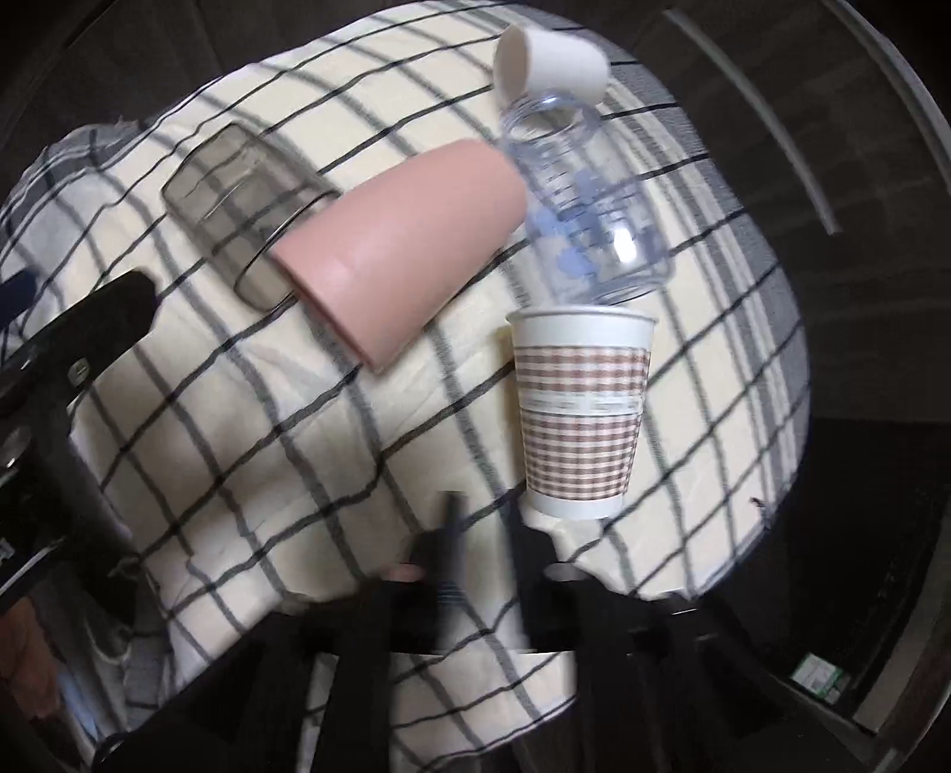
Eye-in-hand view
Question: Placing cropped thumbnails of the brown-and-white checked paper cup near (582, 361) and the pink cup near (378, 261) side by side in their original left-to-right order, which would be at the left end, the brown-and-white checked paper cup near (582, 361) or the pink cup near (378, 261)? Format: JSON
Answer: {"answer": "the pink cup"}

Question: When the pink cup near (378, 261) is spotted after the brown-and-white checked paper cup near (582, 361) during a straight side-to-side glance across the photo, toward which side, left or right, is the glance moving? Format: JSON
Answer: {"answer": "left"}

